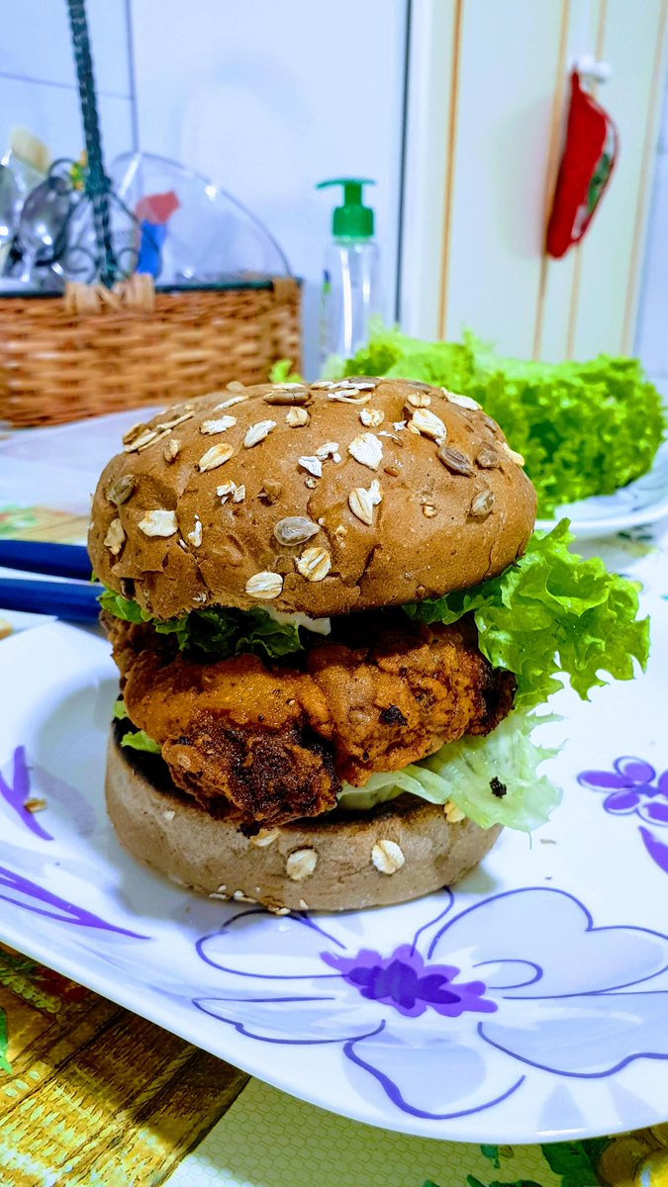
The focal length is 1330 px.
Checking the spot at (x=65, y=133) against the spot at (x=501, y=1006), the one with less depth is the spot at (x=501, y=1006).
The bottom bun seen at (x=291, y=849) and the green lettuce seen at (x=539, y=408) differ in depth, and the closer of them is the bottom bun.
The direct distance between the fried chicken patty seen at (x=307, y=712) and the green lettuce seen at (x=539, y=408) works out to 31.1 cm.
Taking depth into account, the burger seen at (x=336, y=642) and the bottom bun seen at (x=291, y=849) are 5.1 cm apart.
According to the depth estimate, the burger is 32.3 cm from the camera.
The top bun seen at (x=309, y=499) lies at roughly 30.2 cm from the camera.
